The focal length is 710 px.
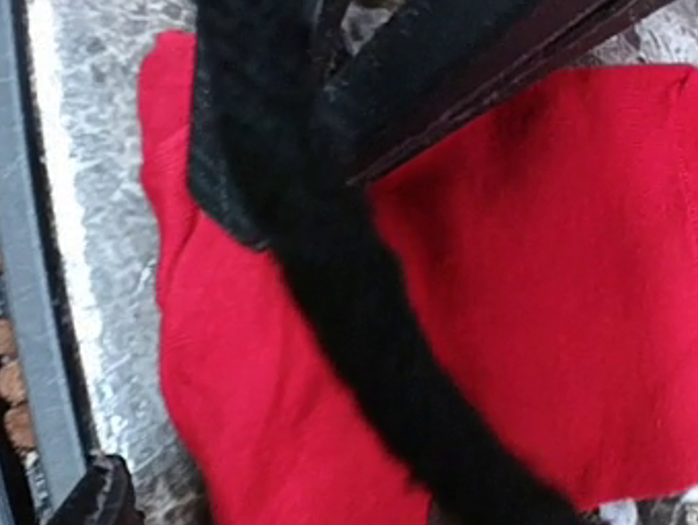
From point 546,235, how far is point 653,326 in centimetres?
2.7

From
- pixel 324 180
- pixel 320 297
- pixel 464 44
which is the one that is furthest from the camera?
pixel 320 297

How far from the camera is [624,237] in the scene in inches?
4.89

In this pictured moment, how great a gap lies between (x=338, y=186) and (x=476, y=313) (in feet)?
0.136

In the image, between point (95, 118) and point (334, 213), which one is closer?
point (334, 213)

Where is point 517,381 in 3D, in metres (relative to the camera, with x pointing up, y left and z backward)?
(-0.021, -0.030, -0.120)

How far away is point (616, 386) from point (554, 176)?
4.0 centimetres

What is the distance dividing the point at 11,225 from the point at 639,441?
12.2 centimetres

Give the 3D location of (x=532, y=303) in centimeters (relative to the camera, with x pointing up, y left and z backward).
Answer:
(-0.7, -3.2, -12.1)

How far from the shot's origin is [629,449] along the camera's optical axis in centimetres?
12.1

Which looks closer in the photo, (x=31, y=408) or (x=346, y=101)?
(x=346, y=101)

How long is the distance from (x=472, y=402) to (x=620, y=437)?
3.0 centimetres

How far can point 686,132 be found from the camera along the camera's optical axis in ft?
0.419

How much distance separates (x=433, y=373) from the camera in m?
0.118

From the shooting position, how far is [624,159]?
0.125m

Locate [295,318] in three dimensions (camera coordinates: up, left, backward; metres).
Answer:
(-0.009, 0.009, -0.114)

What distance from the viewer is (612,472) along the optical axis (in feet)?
0.398

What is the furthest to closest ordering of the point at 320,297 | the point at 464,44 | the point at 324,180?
the point at 320,297 → the point at 324,180 → the point at 464,44

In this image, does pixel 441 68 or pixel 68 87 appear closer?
pixel 441 68

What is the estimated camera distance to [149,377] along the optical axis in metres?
0.119

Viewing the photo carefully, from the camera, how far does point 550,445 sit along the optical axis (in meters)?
0.120

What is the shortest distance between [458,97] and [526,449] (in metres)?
0.068

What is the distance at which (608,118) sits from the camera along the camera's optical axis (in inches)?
4.95
